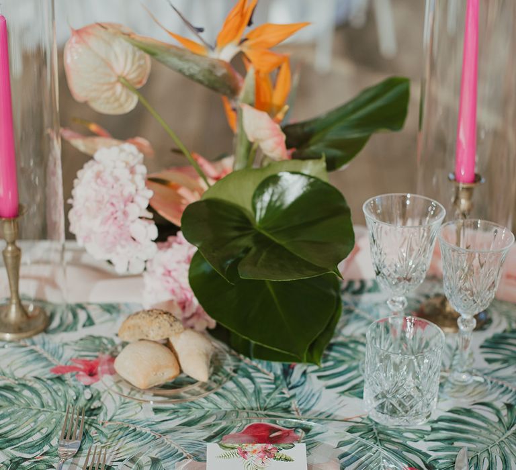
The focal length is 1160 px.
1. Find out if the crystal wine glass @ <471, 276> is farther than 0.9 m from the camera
Yes.
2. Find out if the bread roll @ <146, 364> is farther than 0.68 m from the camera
Yes.
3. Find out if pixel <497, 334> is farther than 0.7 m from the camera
Yes.
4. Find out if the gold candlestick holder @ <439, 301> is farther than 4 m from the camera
No.
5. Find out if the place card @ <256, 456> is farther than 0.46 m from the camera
Yes.
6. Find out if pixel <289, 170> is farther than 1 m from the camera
Yes.
